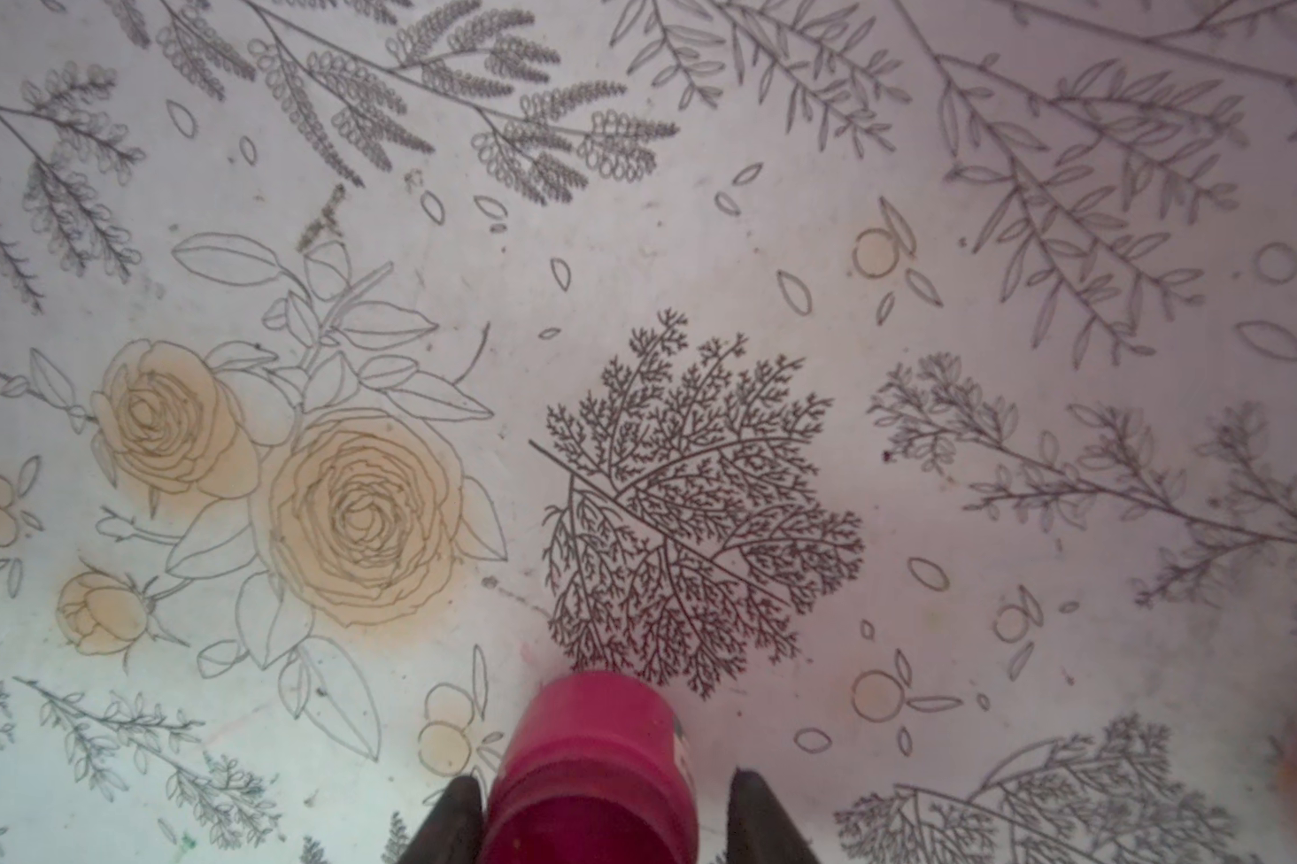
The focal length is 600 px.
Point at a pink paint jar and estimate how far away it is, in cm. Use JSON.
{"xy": [590, 837], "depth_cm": 8.5}
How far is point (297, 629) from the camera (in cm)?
10.9
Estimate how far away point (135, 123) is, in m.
0.098
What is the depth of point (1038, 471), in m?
0.103
